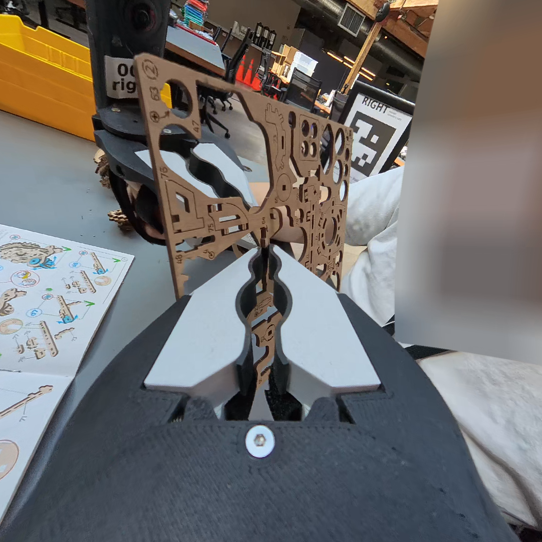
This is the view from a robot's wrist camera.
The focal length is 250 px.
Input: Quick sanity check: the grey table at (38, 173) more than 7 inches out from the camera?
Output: yes
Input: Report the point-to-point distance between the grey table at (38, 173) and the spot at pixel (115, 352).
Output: approx. 11.9 inches
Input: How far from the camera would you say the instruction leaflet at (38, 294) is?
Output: approx. 8.8 inches
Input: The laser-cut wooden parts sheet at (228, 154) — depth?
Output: approx. 7.6 inches
